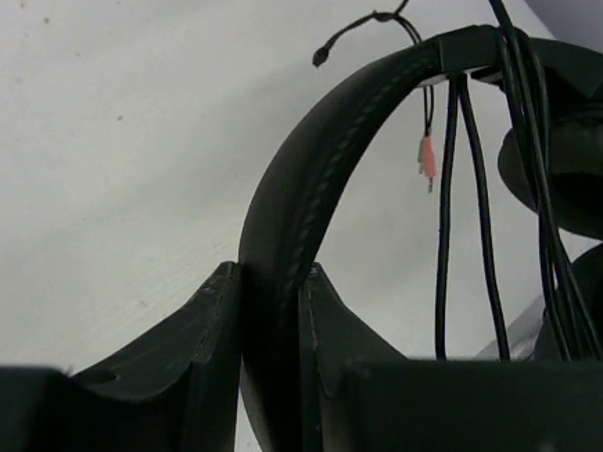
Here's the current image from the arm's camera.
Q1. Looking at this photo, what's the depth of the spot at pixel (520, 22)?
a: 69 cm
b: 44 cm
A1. a

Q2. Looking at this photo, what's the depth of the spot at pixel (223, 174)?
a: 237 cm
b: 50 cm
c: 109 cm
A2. b

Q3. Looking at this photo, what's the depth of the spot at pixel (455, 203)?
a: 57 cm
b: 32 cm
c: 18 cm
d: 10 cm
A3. a

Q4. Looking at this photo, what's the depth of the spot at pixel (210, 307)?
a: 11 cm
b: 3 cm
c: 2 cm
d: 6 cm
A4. a

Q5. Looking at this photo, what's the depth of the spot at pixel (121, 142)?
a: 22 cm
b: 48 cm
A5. b

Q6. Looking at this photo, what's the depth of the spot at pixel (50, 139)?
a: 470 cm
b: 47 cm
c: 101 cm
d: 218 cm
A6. b

